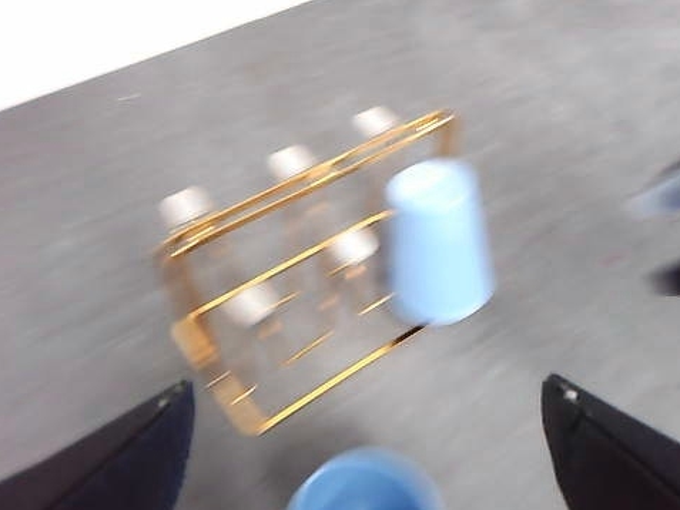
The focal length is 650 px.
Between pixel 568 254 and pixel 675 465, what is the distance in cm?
54.6

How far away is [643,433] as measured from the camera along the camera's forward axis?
0.101m

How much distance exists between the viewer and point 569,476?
11.5cm

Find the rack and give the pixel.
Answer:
(307,181)

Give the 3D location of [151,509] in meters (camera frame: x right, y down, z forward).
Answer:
(-0.032, 0.043, 0.111)

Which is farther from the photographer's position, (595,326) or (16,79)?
(16,79)

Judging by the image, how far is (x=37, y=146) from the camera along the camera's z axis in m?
0.713

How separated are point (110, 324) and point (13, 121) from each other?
31.1 centimetres

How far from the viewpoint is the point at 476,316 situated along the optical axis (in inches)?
22.31

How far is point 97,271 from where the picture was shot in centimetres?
60.8

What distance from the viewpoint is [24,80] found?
735 mm

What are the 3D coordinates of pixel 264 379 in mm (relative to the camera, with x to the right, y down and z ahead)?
(-62, 103, 534)

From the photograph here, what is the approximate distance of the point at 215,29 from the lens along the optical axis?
82.7 centimetres

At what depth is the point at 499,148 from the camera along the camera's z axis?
701mm

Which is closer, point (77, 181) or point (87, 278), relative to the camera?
point (87, 278)

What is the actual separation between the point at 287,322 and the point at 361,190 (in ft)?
0.574

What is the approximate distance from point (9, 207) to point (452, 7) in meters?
0.592

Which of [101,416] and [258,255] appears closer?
[101,416]
